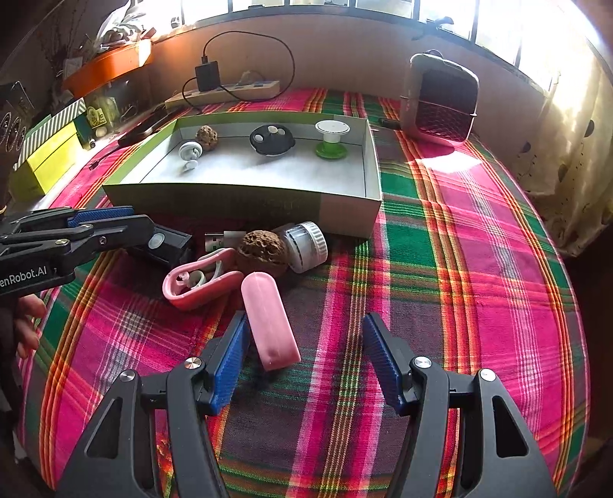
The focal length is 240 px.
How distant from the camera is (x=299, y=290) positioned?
139 millimetres

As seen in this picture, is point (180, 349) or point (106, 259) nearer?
point (180, 349)

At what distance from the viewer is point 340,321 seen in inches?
5.04

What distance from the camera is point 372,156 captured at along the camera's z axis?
0.578ft

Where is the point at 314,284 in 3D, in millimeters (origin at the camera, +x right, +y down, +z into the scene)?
(6, 17, 142)

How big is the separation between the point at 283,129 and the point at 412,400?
249mm

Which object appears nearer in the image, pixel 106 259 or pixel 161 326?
pixel 161 326

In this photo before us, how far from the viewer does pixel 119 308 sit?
124 millimetres

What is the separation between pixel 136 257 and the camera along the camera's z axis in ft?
0.473

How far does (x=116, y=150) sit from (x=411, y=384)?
18.85 inches

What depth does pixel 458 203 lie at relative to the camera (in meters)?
0.197

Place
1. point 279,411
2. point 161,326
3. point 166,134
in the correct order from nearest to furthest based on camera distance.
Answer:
point 279,411 → point 161,326 → point 166,134

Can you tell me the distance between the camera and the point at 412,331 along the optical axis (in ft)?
0.403

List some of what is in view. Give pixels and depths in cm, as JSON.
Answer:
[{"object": "pink open case", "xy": [199, 282], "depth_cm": 12.6}, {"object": "USB plug", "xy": [218, 239], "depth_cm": 13.9}, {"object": "small heater", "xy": [441, 102], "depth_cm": 22.1}, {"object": "shallow green box", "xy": [215, 199], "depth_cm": 15.3}, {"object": "white cap", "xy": [307, 245], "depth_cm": 12.8}, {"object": "pink lid", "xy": [270, 320], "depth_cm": 10.4}]

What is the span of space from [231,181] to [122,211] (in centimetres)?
10.1

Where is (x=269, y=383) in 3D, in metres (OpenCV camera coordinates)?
(-0.018, 0.064, 0.106)

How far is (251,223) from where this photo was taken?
0.168 meters

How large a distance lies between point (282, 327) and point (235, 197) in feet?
0.302
